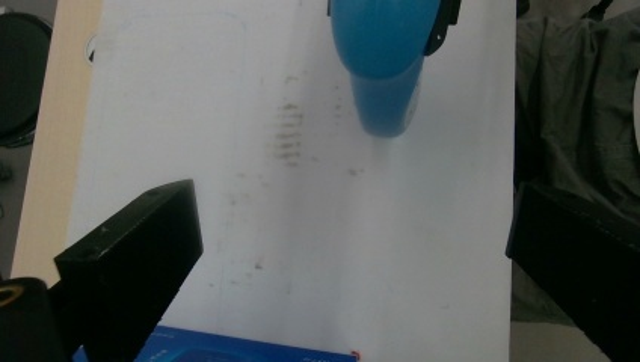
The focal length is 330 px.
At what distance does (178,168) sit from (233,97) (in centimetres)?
10.5

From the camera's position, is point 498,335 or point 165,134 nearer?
point 498,335

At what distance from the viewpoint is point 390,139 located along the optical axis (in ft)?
1.160

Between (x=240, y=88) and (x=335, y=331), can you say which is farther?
(x=240, y=88)

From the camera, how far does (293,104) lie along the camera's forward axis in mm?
373

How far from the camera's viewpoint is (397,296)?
1.090 feet

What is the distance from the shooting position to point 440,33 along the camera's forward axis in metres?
0.184

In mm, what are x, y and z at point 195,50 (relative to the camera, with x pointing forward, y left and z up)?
(400, 153, 161)

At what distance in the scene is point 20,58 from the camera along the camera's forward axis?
0.746 metres

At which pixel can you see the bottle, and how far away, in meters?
(385,68), 0.166 meters

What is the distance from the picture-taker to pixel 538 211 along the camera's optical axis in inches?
3.20

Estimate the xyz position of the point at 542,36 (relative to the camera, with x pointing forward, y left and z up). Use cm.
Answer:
(47.2, -32.3, 21.0)

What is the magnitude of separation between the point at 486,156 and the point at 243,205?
0.265 metres

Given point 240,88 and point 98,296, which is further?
point 240,88

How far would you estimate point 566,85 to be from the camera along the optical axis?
1.471ft

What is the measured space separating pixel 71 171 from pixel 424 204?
440 mm

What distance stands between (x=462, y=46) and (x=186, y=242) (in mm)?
371

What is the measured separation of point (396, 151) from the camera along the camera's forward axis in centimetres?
35.1
